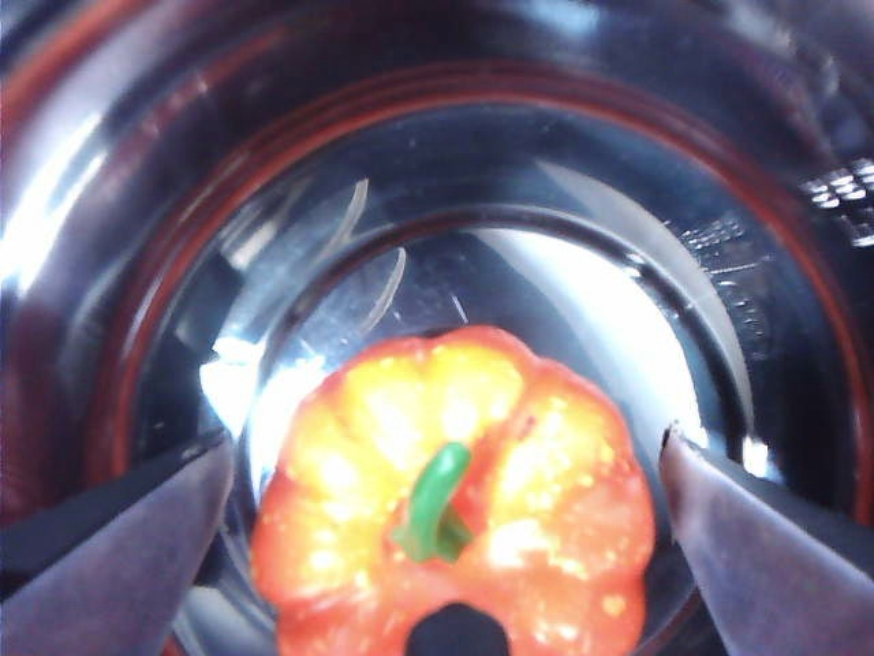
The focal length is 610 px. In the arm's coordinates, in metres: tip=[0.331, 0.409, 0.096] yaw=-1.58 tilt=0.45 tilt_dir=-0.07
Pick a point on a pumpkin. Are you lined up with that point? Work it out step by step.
Pumpkin: pixel (464, 506)
Going straight down, the gripper lands at: (447, 445)
Error right in the picture ≈ 0.002 m
Error up in the picture ≈ -0.007 m
Picture right, in the arm's axes = (cos(yaw), sin(yaw)) = (cos(-1.58), sin(-1.58)) = (-0.009, -1.000)
Picture up, in the arm's axes = (-sin(yaw), cos(yaw)) = (1.000, -0.009)
Move = error right × picture right + error up × picture up = 0.002 × (-0.009, -1.000) + (-0.007) × (1.000, -0.009) = (-0.007, -0.002) m
Target = tip + move = (0.331, 0.409) + (-0.007, -0.002) = (0.324, 0.407) m
Length of the move = √((-0.007)² + (-0.002)²) = 0.007 m
Lined up (within 0.02 m)? 0.007 < 0.02, so yes
